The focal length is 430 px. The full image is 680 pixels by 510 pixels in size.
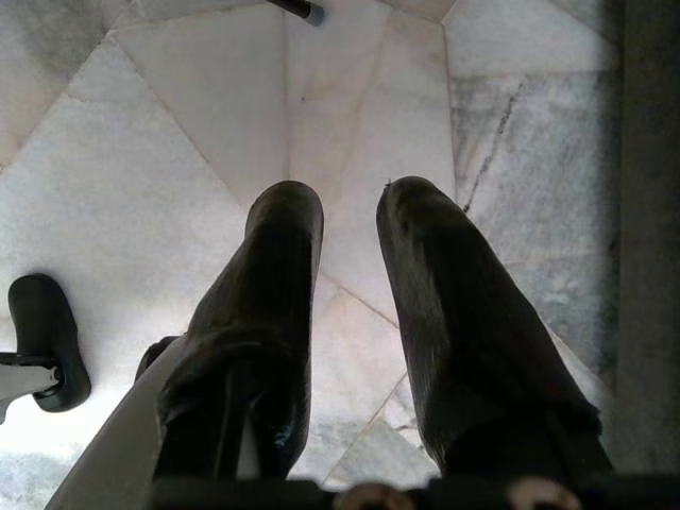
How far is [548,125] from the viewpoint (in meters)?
0.666

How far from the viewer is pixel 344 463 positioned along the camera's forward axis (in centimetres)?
66.1

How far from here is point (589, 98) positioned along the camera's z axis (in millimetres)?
676

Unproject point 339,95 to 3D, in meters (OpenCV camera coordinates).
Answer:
(0.001, -0.223, 0.633)

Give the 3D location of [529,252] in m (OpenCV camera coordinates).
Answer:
(0.294, 0.007, 0.665)

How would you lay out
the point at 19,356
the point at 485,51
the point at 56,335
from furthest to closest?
the point at 485,51
the point at 56,335
the point at 19,356

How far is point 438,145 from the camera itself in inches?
25.54

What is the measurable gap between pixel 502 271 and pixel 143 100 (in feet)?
2.070

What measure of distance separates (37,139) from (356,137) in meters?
0.443

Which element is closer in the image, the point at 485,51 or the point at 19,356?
the point at 19,356

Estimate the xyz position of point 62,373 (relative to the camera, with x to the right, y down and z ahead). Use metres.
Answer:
(-0.371, 0.169, 0.582)

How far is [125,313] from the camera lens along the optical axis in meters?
0.614

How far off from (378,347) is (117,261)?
1.303ft

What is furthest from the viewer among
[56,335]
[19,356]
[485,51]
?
[485,51]

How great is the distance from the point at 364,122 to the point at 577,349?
488mm

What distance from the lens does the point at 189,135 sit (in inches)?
24.22

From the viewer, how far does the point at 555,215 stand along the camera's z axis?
667 millimetres

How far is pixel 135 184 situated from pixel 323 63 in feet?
1.048

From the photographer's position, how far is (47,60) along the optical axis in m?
0.597

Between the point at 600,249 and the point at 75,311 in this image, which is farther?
the point at 600,249

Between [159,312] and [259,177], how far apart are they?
239 millimetres

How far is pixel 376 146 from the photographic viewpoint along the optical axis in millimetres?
639

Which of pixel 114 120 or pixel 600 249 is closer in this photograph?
pixel 114 120
